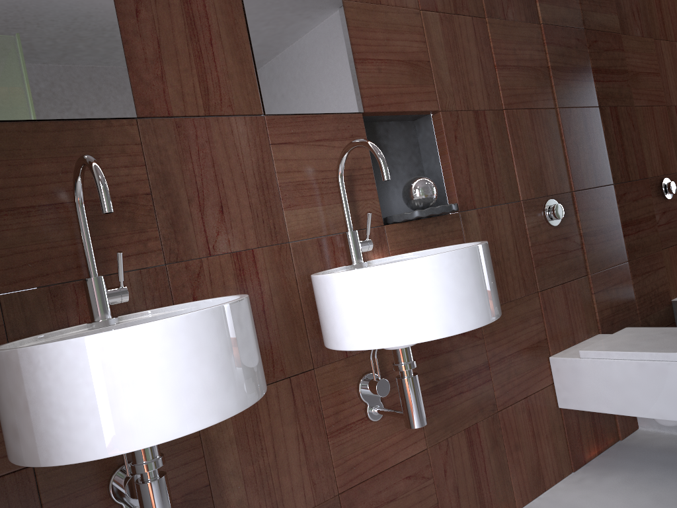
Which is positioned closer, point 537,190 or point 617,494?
point 617,494

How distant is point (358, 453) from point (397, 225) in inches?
24.5

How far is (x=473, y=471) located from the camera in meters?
1.74

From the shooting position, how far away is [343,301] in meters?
1.22

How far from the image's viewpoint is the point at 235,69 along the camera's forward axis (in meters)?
1.40

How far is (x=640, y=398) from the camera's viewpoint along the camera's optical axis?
177 cm

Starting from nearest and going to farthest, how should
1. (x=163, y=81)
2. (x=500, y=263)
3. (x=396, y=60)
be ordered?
(x=163, y=81)
(x=396, y=60)
(x=500, y=263)

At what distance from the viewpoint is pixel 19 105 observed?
1114 millimetres

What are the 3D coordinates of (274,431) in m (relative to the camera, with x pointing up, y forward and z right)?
(-0.41, 1.36, -0.15)

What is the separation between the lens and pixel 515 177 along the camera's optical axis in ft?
6.57

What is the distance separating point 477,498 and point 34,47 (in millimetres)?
1617

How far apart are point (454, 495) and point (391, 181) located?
942 millimetres

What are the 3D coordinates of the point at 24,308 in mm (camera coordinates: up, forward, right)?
(-101, 1087, -583)

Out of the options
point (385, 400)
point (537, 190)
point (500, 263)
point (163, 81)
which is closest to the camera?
point (163, 81)

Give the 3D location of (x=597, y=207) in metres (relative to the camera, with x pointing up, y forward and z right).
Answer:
(0.18, 2.27, 1.00)

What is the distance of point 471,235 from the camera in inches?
72.5

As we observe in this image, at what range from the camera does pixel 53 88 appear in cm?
115

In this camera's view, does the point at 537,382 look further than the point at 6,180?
Yes

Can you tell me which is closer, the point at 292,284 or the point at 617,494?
the point at 292,284

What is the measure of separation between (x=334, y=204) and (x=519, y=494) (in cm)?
111

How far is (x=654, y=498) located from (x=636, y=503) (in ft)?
0.21

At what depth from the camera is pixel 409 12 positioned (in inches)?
70.2

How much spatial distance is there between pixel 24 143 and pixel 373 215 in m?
0.86
